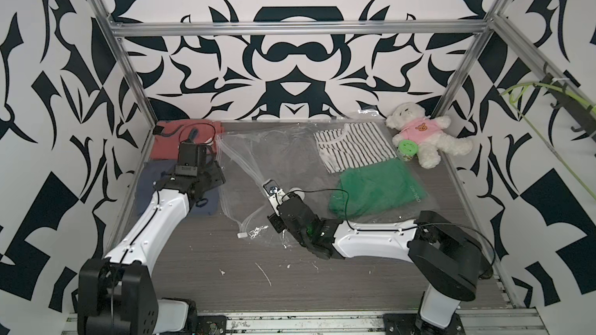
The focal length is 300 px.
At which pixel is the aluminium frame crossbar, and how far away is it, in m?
(474, 25), 0.937 m
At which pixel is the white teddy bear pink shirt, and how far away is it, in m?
(413, 124), 1.117 m
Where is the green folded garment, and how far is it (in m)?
(389, 186), 1.007 m
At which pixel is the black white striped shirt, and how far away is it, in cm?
(352, 146), 112.8 cm
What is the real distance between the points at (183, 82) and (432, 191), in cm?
97.3
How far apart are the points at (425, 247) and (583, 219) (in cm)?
47.4
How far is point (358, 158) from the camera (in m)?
1.095
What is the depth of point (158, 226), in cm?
50.3
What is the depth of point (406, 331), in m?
0.752
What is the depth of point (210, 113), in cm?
124.0
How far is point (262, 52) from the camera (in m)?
1.023
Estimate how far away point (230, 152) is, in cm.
96.8
